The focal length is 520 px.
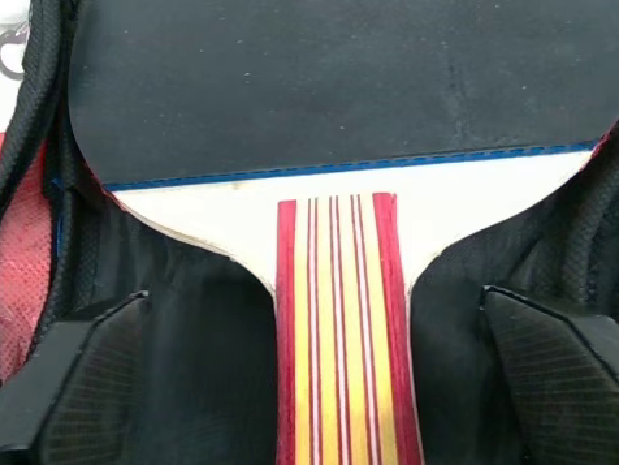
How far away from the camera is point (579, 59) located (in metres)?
0.125

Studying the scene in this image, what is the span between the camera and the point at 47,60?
133mm

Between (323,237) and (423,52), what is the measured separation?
0.053m

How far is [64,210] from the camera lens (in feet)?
0.422

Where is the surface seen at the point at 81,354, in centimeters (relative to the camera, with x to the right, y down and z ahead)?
(-3.2, 1.7, 6.8)

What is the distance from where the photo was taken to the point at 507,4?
127 millimetres

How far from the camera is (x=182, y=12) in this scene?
142 millimetres

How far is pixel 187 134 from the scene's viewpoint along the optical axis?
0.122m

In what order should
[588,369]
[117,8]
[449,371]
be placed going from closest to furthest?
[588,369], [449,371], [117,8]

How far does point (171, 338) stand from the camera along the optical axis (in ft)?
0.394

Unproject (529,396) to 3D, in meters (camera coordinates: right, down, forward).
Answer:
(0.037, 0.028, 0.088)

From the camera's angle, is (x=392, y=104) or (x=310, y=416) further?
(x=392, y=104)

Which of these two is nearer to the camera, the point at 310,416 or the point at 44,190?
the point at 310,416

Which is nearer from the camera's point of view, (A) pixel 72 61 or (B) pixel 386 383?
(B) pixel 386 383

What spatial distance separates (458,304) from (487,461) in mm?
30

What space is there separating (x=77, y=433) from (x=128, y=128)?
0.081 metres

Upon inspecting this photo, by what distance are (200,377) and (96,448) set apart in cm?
4.4

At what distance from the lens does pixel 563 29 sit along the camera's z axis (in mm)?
127

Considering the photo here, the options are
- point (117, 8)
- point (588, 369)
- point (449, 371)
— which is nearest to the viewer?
point (588, 369)

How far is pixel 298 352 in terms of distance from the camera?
0.302 ft

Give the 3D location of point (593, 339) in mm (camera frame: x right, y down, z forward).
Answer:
(40, 15, 76)

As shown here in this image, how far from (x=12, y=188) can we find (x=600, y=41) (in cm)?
14.5

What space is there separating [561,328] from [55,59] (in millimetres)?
135
